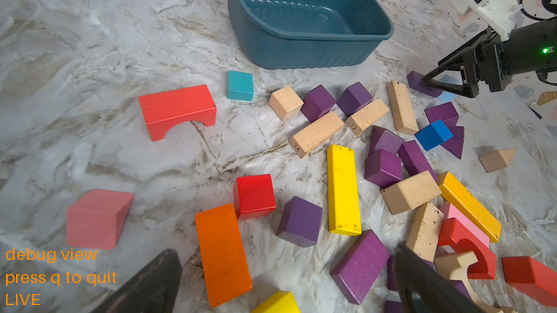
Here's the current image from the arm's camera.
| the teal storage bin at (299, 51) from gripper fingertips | 22.3 cm |
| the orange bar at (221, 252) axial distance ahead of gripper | 3.8 cm |
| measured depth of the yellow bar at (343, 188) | 22.2 cm |
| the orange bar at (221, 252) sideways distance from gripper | Left by 4.7 cm |
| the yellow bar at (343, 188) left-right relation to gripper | Right |
